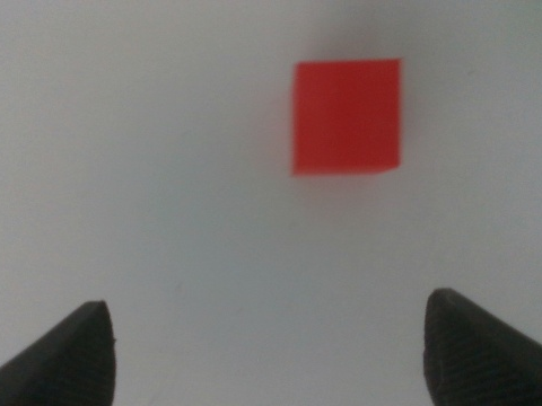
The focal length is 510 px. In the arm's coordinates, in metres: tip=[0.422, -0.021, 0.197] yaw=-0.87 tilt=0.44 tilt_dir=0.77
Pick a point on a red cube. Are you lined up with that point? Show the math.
Red cube: pixel (346, 96)
Where the gripper would land: (280, 271)
Error right in the picture ≈ 0.034 m
Error up in the picture ≈ 0.082 m
Picture right, in the arm's axes = (cos(yaw), sin(yaw)) = (cos(-0.87), sin(-0.87)) = (0.645, -0.764)
Picture up, in the arm's axes = (-sin(yaw), cos(yaw)) = (0.764, 0.645)
Move = error right * picture right + error up * picture up = 0.034 * (0.645, -0.764) + 0.082 * (0.764, 0.645) = (0.085, 0.027) m
Goal = tip + move = (0.422, -0.021) + (0.085, 0.027) = (0.507, 0.006) m
Length of the move = sqrt(0.085^2 + 0.027^2) = 0.089 m
Lined up (within 0.02 m)? 0.089 >= 0.02, so no
